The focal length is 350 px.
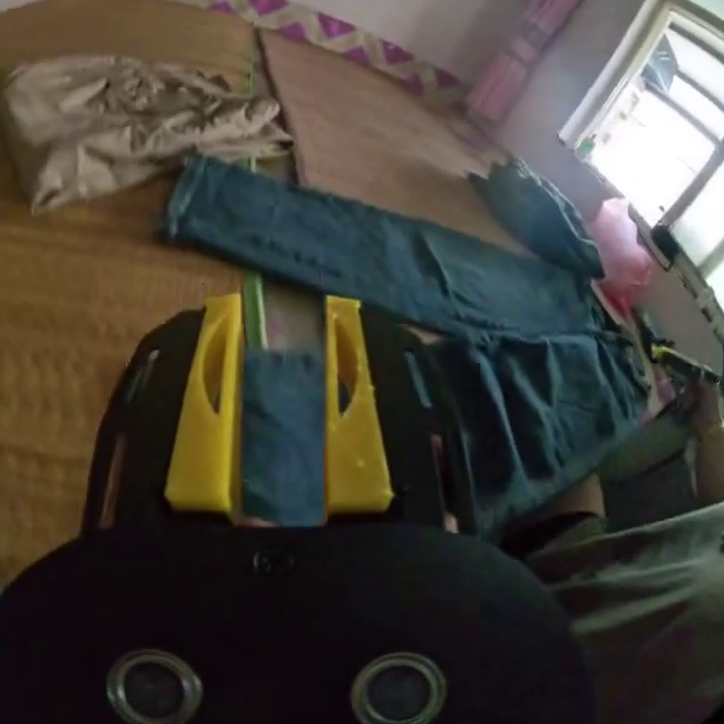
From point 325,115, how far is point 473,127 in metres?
1.356

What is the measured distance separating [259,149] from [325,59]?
1.151m

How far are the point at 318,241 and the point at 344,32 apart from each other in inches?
68.17

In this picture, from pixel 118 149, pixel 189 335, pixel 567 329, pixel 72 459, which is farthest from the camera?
pixel 567 329

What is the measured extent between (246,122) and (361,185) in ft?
0.752

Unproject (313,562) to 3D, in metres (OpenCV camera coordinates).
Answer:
(-0.007, 0.033, 0.053)

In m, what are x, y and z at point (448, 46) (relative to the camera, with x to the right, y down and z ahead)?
(0.601, -1.714, 1.433)

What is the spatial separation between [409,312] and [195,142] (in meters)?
0.334

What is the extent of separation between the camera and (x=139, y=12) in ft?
1.951

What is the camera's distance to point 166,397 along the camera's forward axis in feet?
0.253

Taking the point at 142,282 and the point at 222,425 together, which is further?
the point at 142,282

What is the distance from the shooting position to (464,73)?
1604 millimetres

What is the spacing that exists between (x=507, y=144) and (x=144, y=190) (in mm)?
1974

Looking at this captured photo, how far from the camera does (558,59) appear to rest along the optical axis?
123.7 cm

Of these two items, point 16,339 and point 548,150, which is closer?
point 16,339

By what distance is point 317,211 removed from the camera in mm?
423

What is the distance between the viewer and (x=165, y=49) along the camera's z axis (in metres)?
0.502

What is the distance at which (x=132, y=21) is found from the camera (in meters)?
0.531

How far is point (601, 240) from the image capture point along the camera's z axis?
41.24 inches

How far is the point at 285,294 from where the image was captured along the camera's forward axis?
0.353 m

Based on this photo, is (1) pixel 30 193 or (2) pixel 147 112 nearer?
(1) pixel 30 193

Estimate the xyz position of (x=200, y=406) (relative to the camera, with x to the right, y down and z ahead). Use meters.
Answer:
(-0.038, 0.012, 0.077)

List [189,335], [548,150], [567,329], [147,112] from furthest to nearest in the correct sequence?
1. [548,150]
2. [567,329]
3. [147,112]
4. [189,335]
